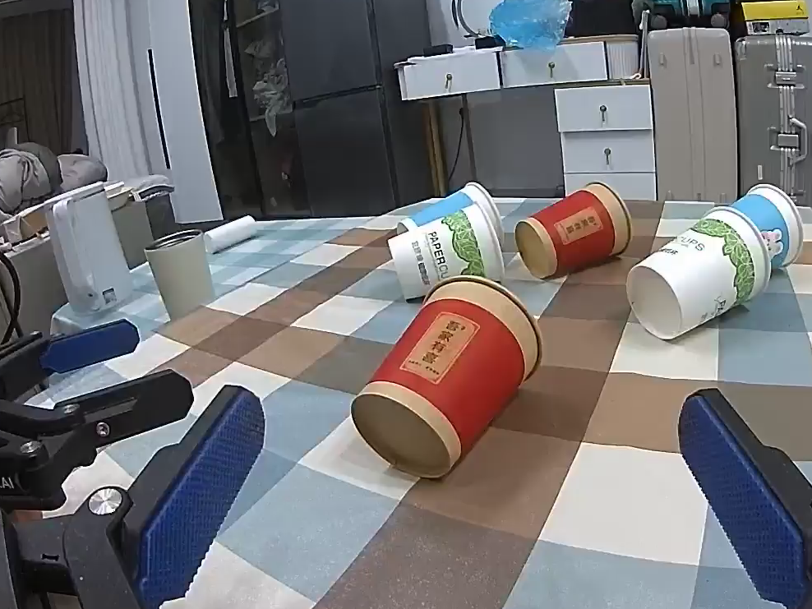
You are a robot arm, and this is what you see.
If a vertical line swept across the image from left to right, which would it hit last: the beige tumbler or the red cup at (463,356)? Answer: The red cup.
If something is placed just right of the beige tumbler in the picture, is it on the side of the beige tumbler that faces the red cup? Answer: Yes.
If the red cup were put where the beige tumbler is and the beige tumbler where the red cup is, would the beige tumbler be moving toward the camera? Answer: Yes.
Suppose we store range-from-camera for the beige tumbler and the red cup. Which gets the maximum of the two ranges, the red cup or the beige tumbler? Answer: The beige tumbler.
